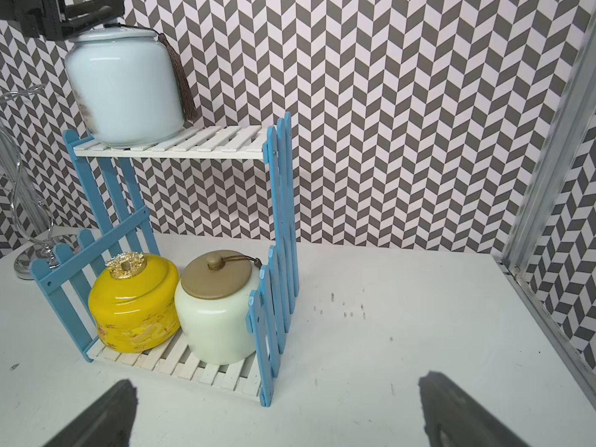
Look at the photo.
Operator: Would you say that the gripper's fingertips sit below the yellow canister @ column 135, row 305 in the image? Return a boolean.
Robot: true
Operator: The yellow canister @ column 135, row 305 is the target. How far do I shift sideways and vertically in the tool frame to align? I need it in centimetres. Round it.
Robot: 17 cm left, then 18 cm down
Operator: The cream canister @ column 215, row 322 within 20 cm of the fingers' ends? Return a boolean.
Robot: false
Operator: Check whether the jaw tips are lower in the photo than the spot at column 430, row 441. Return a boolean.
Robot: false
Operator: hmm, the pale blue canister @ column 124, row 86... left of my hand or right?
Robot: left
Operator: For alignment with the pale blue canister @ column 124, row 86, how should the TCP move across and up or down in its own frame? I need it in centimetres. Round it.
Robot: 16 cm left, then 7 cm up
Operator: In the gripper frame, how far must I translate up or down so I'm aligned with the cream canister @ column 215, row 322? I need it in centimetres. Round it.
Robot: 18 cm down
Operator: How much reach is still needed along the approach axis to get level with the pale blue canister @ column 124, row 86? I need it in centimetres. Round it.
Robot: approx. 29 cm
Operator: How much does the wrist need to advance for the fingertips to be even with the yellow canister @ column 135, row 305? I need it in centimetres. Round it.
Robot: approx. 24 cm
